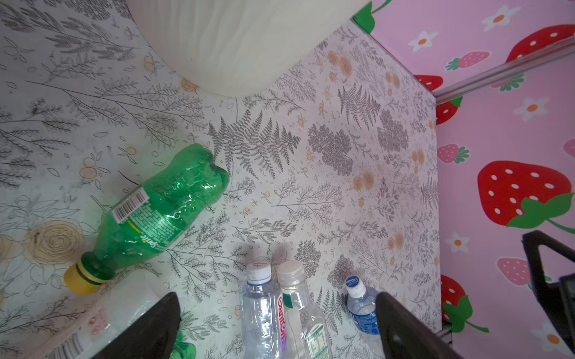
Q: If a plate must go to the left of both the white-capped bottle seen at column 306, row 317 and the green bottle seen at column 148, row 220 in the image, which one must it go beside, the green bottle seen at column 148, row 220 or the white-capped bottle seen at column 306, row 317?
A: The green bottle
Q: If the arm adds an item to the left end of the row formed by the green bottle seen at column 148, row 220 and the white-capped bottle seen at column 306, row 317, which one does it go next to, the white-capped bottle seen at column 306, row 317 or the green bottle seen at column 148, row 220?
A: The green bottle
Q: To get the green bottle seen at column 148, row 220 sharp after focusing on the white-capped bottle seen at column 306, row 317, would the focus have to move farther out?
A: No
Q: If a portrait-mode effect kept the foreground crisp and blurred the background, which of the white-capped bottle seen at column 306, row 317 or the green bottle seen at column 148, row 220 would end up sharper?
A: The green bottle
